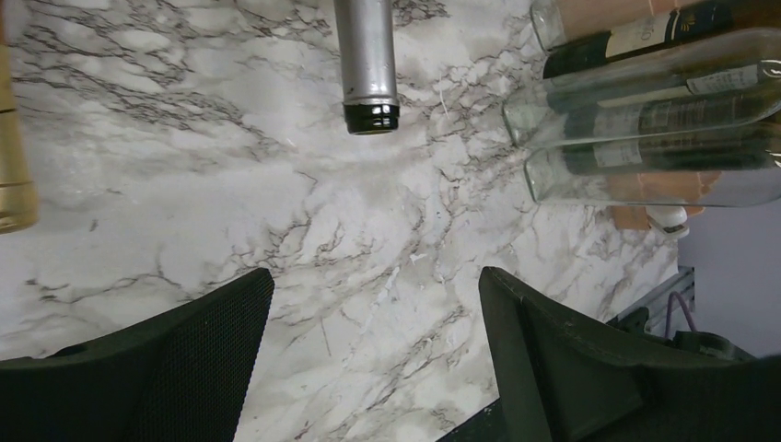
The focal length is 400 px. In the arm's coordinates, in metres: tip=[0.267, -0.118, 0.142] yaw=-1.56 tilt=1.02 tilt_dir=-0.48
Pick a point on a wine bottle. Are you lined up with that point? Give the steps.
Wine bottle: pixel (603, 50)
Spot straight below the gripper: (255, 252)
Gap right in the picture ≈ 0.307 m
Gap up in the picture ≈ 0.181 m
Picture right, in the arm's axes = (cos(yaw), sin(yaw)) = (cos(-1.56), sin(-1.56)) = (0.011, -1.000)
Picture up, in the arm's axes = (-sin(yaw), cos(yaw)) = (1.000, 0.011)
Move = gap right * picture right + gap up * picture up = 0.307 * (0.011, -1.000) + 0.181 * (1.000, 0.011) = (0.184, -0.305) m
Goal = tip + move = (0.267, -0.118) + (0.184, -0.305) = (0.451, -0.423) m
Distance to move = sqrt(0.184^2 + (-0.305)^2) = 0.356 m
Lined up (within 0.02 m)? 0.356 >= 0.02, so no
